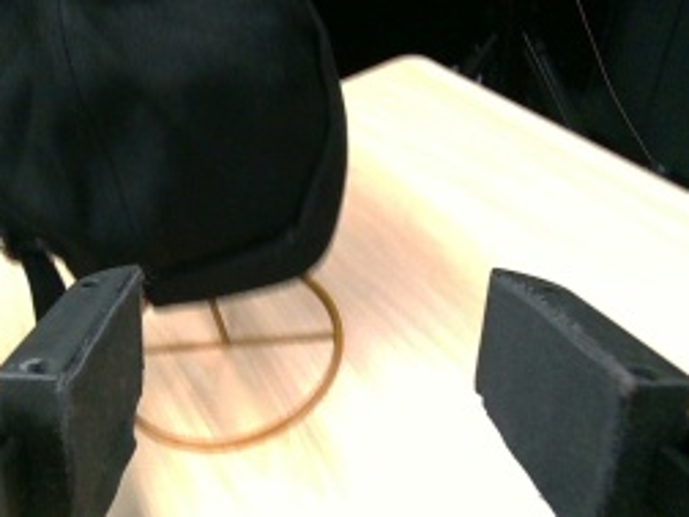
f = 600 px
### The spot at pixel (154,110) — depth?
20.3cm

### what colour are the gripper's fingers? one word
Black

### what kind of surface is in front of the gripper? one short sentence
It's a pale, wood-look tabletop.

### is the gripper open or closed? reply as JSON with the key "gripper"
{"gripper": "open"}

